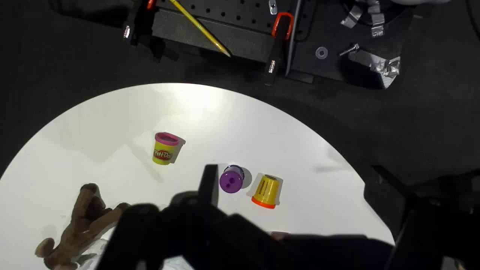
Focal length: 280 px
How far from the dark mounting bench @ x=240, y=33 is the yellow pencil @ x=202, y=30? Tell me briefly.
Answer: ~0.064 m
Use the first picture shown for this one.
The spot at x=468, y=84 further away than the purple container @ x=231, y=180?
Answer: yes
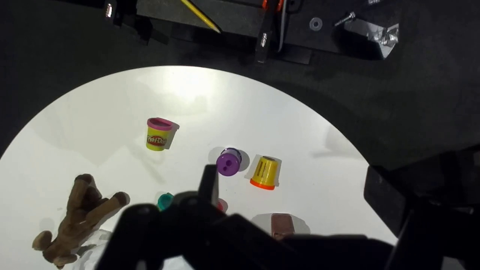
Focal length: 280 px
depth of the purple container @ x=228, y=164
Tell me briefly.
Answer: The camera is 0.524 m from the purple container @ x=228, y=164.
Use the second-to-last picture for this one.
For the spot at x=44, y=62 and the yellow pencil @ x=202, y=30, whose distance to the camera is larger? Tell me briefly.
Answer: The spot at x=44, y=62 is further away.
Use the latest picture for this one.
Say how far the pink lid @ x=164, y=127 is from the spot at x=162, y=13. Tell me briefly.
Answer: roughly 0.202 m
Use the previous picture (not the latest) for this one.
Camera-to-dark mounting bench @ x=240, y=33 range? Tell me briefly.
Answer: 0.471 m.
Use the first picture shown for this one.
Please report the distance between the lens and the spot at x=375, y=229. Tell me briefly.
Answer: Depth: 0.576 m.
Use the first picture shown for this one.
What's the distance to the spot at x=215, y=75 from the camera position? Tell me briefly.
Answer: Maybe 1.362 m.
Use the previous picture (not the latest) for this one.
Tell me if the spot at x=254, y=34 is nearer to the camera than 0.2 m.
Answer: no
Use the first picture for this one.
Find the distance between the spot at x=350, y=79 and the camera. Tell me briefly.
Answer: The depth is 0.465 m.
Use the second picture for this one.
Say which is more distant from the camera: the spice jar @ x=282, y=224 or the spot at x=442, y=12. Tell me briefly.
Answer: The spot at x=442, y=12 is more distant.
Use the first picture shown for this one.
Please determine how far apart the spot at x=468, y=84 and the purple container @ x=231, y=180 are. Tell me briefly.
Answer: It's about 1.303 m.
